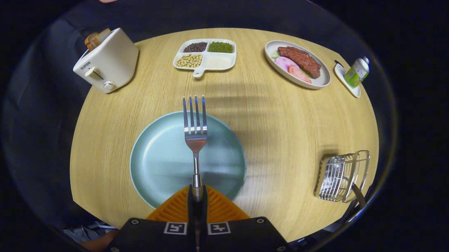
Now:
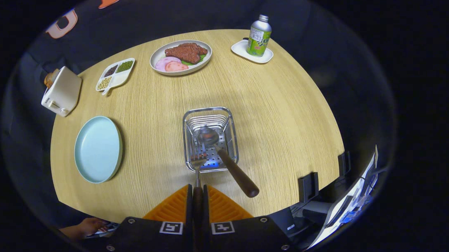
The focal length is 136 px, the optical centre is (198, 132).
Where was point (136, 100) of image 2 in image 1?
[255, 101]
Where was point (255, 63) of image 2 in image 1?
[352, 96]
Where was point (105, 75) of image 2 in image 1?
[186, 51]
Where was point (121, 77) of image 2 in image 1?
[219, 59]
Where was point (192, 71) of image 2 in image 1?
[318, 87]
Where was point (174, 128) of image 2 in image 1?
[306, 155]
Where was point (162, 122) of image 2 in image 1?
[295, 144]
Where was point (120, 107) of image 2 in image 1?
[227, 102]
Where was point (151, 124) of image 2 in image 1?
[282, 143]
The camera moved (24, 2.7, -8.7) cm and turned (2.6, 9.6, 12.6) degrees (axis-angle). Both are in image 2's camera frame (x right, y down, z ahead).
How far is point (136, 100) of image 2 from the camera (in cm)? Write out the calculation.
Same point in image 1: (255, 101)
Lens distortion: too large to triangulate
Estimated depth ≈ 36.4 cm
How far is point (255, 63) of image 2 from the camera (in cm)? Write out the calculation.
Same point in image 1: (352, 96)
Lens distortion: too large to triangulate
Estimated depth ≈ 36.4 cm
